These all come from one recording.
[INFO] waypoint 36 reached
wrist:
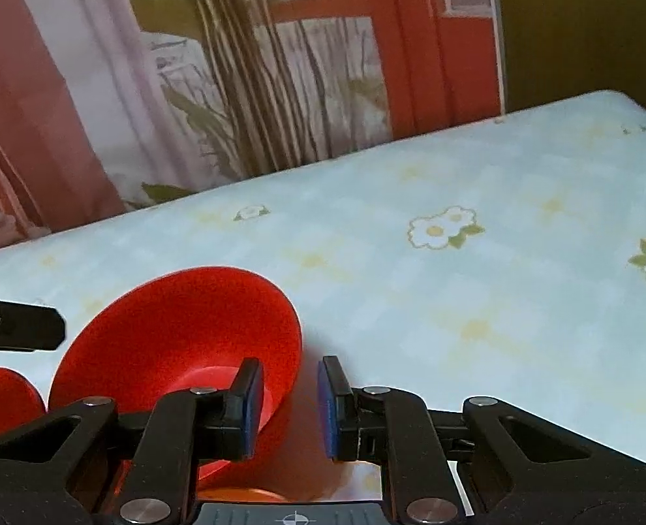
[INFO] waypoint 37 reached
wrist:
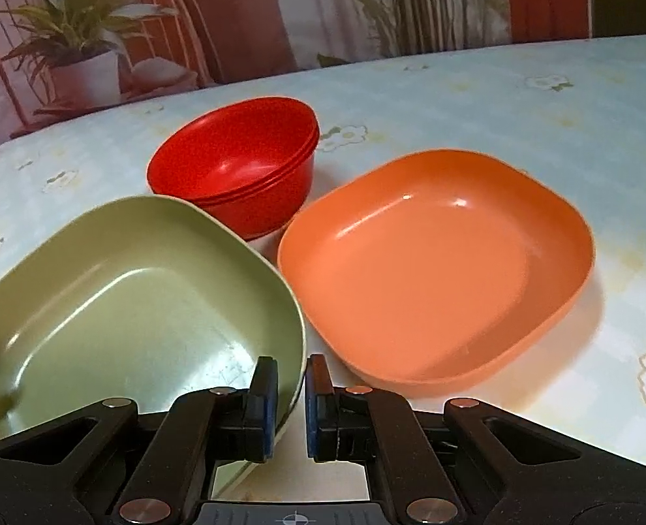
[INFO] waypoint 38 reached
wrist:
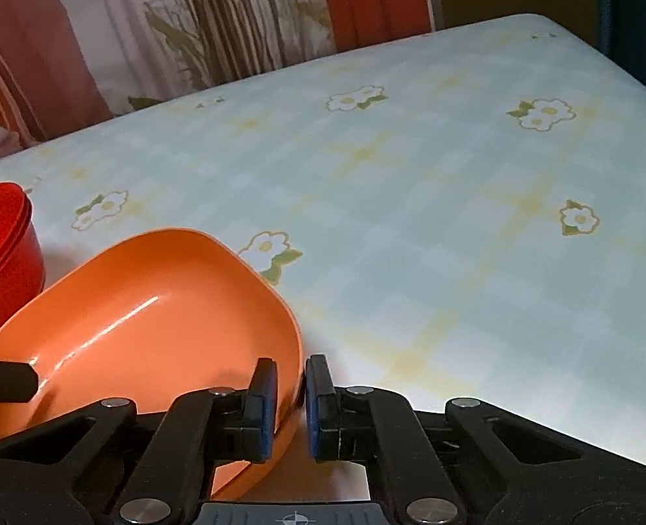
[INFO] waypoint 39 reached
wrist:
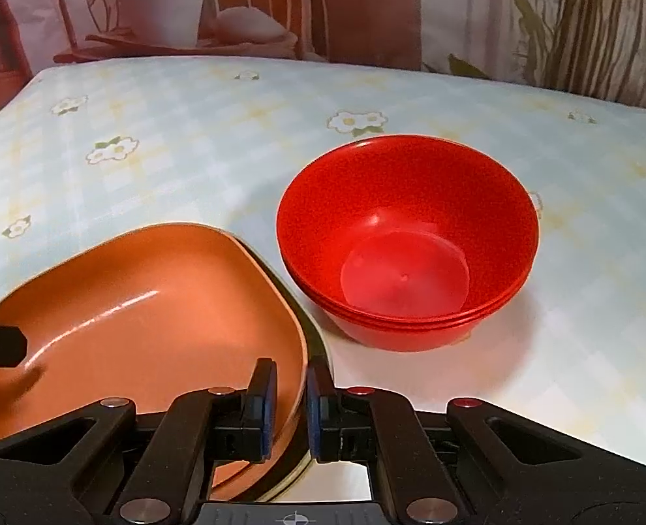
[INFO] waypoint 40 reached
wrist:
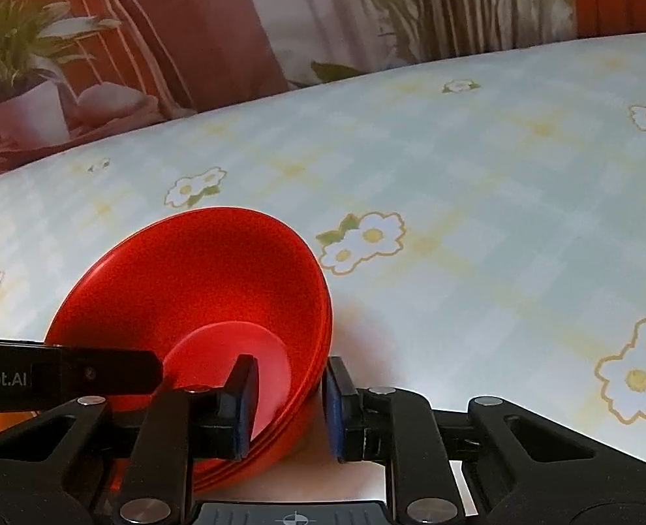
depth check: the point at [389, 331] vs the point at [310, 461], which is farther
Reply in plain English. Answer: Of the pair the point at [389, 331] and the point at [310, 461], the one farther out is the point at [389, 331].
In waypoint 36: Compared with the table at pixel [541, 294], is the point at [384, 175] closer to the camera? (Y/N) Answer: N
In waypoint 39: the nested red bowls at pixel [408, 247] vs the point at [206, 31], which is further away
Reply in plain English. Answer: Comparing how far the nested red bowls at pixel [408, 247] and the point at [206, 31] are from the camera, the farther is the point at [206, 31].
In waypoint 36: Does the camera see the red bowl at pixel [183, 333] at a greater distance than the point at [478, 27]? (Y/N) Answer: N
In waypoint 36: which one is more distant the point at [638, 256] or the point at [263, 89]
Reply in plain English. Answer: Comparing the point at [263, 89] and the point at [638, 256], the more distant object is the point at [263, 89].
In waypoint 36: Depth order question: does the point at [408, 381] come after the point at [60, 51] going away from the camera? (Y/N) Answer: N
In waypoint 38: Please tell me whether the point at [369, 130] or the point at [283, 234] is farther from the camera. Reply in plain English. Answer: From the camera's viewpoint, the farther of the point at [369, 130] and the point at [283, 234] is the point at [369, 130].
